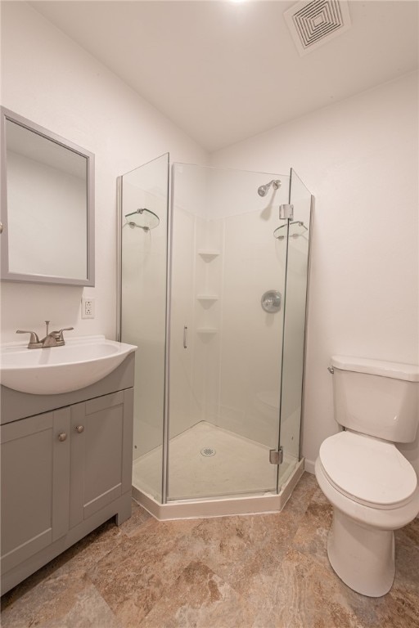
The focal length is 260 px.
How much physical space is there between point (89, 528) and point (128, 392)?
24.0 inches

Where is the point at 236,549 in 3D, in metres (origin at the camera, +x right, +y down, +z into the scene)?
(0.12, 1.10, 1.19)

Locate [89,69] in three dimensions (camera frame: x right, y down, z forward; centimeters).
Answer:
(-65, -133, 139)

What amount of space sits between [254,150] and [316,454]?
7.53 feet

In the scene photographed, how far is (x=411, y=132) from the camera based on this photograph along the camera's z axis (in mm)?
1424

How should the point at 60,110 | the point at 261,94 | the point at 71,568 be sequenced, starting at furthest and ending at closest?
the point at 261,94
the point at 60,110
the point at 71,568

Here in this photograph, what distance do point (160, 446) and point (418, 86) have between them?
8.03 ft

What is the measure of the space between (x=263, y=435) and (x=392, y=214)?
160 cm

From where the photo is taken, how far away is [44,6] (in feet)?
3.83

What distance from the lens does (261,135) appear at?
196 centimetres

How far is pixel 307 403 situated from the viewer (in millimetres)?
1808

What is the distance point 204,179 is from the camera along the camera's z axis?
1.67 meters

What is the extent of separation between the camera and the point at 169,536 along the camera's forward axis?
125 centimetres

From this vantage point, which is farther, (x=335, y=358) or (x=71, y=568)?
(x=335, y=358)

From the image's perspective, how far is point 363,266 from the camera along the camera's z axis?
157cm

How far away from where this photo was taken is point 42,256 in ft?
4.10

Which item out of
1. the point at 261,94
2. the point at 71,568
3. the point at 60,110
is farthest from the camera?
the point at 261,94

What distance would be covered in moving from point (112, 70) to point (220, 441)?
251 cm

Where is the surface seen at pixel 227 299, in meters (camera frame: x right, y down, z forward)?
(0.14, -0.11, 1.92)

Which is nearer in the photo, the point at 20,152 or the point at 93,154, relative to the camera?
the point at 20,152

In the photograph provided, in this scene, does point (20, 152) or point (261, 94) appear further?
point (261, 94)

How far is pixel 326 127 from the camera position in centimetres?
168

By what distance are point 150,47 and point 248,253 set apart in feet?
4.04
